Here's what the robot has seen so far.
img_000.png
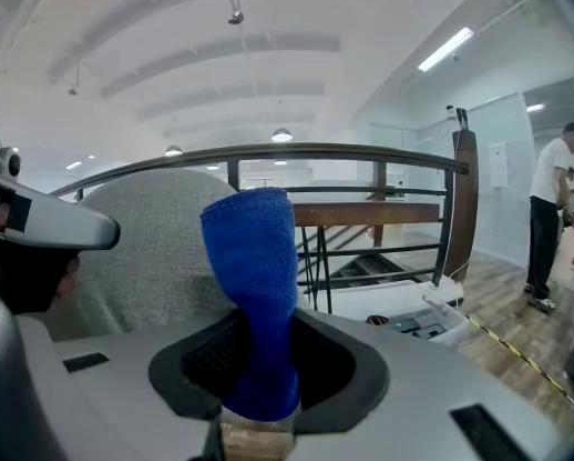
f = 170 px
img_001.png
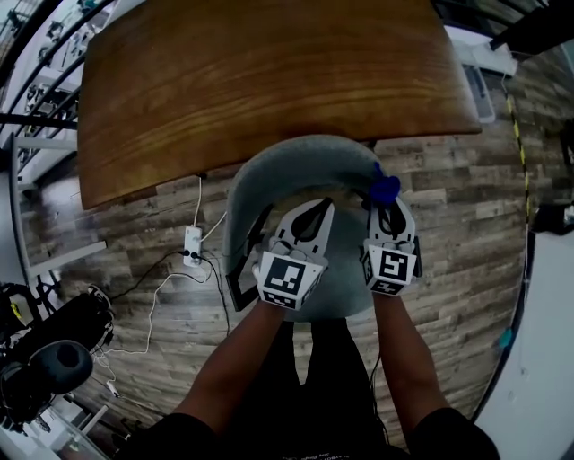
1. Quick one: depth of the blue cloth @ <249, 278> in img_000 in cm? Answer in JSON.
{"estimate_cm": 8.6}
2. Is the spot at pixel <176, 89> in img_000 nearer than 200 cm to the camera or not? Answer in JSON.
{"estimate": false}
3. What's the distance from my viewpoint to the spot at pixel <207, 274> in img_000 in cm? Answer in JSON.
{"estimate_cm": 14.9}
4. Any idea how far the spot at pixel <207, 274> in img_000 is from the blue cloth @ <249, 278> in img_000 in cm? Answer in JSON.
{"estimate_cm": 8.7}
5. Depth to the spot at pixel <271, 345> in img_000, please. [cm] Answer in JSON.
{"estimate_cm": 9.2}
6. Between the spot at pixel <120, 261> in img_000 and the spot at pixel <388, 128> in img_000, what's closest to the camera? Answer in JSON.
{"estimate": "spot at pixel <120, 261> in img_000"}
